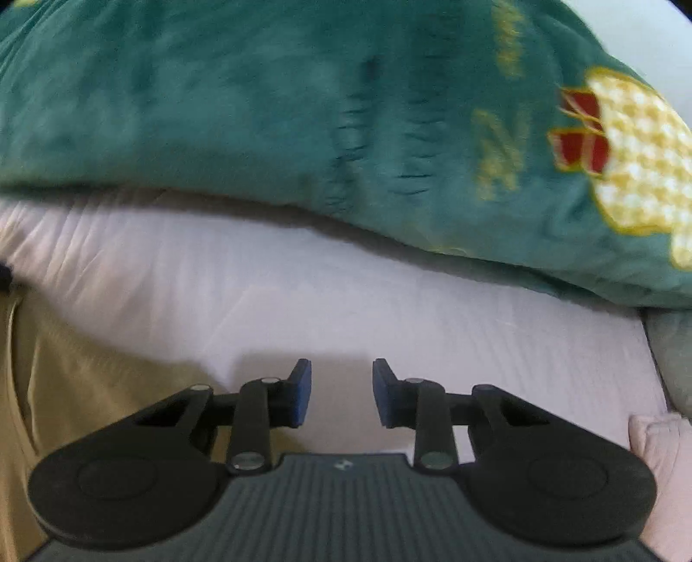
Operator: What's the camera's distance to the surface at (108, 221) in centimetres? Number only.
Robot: 20.0
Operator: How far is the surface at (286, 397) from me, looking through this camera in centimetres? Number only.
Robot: 9.6
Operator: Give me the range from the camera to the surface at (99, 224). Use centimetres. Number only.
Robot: 19.7
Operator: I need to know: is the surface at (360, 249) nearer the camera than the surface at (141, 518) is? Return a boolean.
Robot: false
